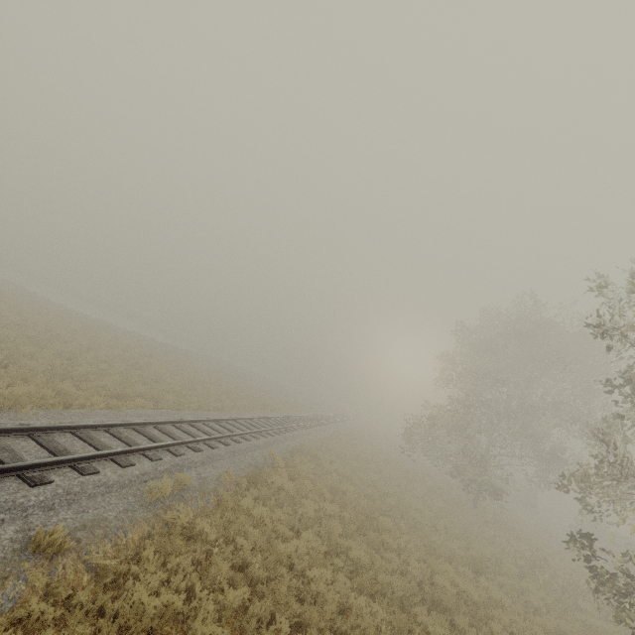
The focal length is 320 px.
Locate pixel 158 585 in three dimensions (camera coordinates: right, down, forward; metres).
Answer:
(-2.68, 4.52, 5.35)

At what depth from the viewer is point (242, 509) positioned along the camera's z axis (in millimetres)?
9664

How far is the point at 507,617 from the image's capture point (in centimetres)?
935

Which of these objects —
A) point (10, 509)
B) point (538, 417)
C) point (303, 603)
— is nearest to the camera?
point (10, 509)

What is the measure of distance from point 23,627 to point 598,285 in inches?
482

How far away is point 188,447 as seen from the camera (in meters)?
11.1

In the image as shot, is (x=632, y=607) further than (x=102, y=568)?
Yes

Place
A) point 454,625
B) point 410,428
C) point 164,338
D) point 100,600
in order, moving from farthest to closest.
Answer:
point 164,338
point 410,428
point 454,625
point 100,600

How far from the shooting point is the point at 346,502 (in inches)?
531

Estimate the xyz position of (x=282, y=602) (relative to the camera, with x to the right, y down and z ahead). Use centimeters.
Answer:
(-69, 556, 619)

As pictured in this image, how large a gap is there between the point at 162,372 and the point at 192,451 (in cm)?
1445

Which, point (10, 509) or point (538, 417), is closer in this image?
point (10, 509)

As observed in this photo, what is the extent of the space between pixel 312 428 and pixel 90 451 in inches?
820

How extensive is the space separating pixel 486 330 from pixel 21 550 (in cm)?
3321

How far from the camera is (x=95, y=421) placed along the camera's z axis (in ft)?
32.8

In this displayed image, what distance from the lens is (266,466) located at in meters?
12.7

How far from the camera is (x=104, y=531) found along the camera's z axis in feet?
19.6

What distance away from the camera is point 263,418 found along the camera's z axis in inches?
848

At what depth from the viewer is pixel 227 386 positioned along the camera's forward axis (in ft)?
105

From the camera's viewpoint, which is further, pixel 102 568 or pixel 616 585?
pixel 616 585
